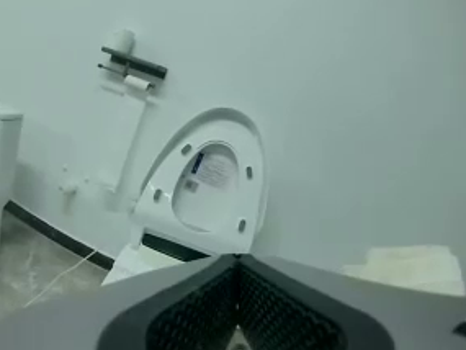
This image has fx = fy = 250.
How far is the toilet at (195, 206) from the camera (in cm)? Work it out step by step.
Physical span ≈ 39.6 cm
Endpoints: (144, 186), (256, 231)
Span in the image = √((256 - 144)² + (231 - 186)²) = 121 px
Depth = focal length · physical span / span in the image = 250 · 39.6 / 121 = 81.8 cm
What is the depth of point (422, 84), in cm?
93.5
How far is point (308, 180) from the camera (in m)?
1.007
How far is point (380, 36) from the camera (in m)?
0.936
